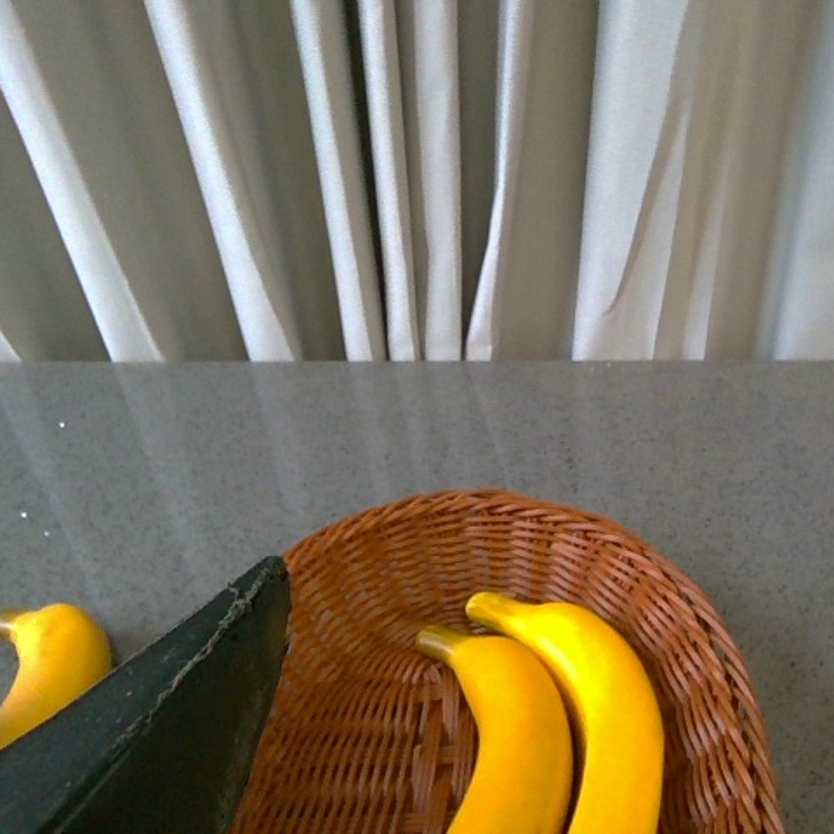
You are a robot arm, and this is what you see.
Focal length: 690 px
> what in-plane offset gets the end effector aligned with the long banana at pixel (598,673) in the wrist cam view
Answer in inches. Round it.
1 right; 7 down
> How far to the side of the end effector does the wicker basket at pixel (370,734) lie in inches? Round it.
3 left
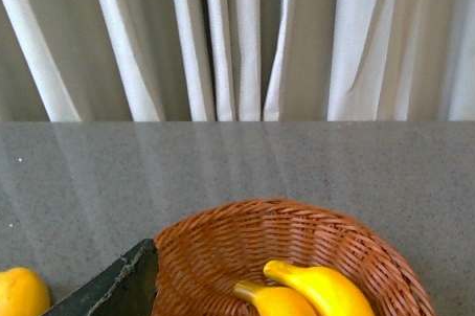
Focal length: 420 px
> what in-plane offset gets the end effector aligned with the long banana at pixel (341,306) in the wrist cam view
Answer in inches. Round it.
1 right; 7 down
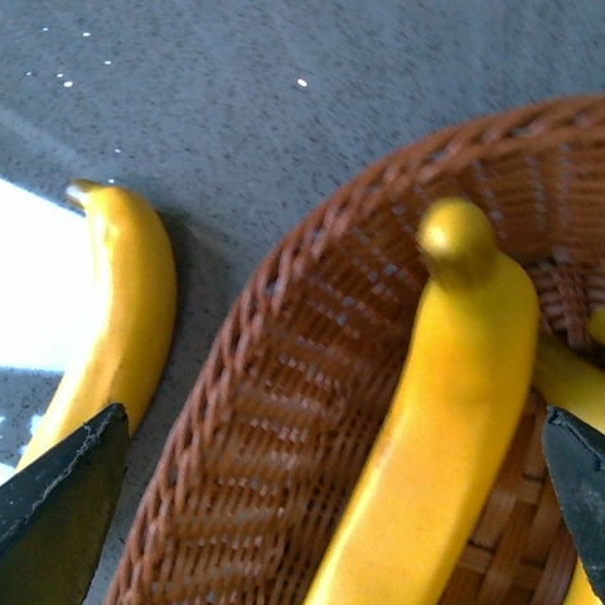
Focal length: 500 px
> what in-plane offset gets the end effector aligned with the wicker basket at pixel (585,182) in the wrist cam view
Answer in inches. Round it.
3 right; 1 up
